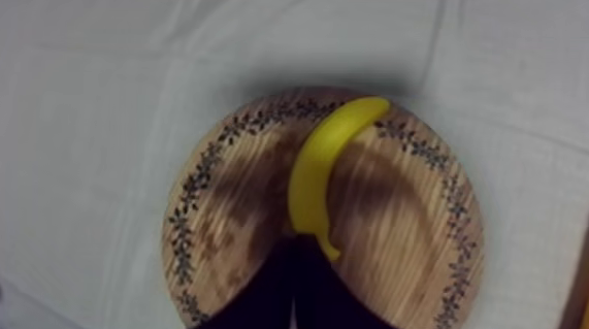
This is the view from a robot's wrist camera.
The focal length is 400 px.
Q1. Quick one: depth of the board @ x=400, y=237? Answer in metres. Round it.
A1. approx. 0.36 metres

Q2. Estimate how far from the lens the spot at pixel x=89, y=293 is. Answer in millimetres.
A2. approx. 412 millimetres

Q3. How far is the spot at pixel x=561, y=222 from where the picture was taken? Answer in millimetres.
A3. approx. 334 millimetres

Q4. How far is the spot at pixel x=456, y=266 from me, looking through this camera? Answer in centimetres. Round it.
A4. approx. 34 centimetres

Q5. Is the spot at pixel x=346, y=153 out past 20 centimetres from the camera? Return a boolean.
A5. true

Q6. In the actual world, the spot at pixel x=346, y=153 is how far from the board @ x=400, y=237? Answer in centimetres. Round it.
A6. approx. 9 centimetres

